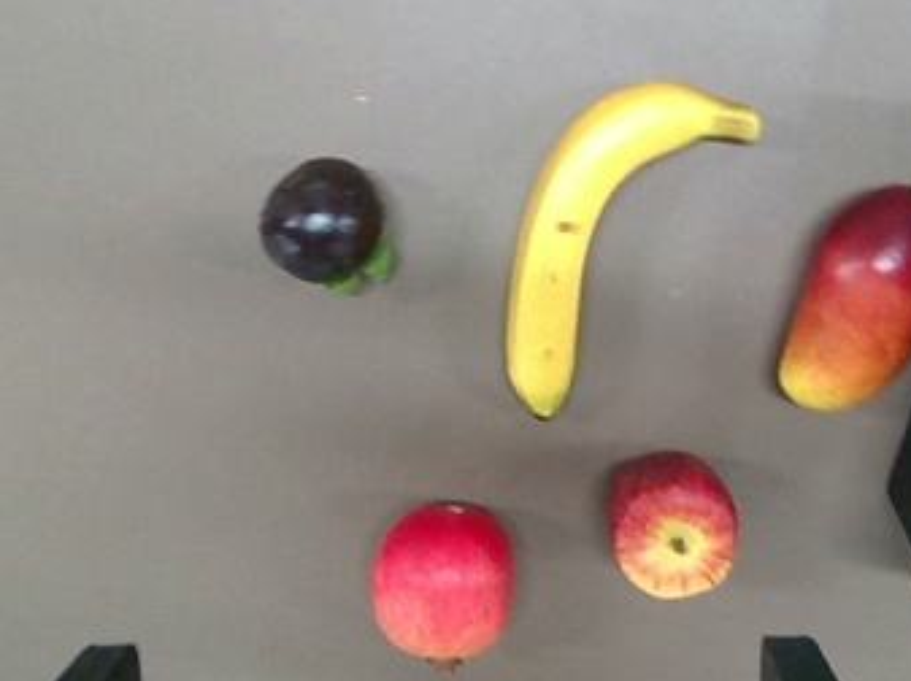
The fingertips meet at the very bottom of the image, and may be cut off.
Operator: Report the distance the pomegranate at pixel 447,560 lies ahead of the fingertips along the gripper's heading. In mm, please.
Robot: Still 349 mm.
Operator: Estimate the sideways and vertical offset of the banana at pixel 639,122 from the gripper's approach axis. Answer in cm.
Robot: Move the gripper 6.5 cm right and 10.2 cm up.
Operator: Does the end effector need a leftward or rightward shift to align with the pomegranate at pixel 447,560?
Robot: Pretty sure it's left.
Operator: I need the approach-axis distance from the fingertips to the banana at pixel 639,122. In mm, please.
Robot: Close to 351 mm.
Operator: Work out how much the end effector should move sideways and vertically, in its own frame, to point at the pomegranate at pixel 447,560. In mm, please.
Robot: It's 29 mm left and 114 mm down.
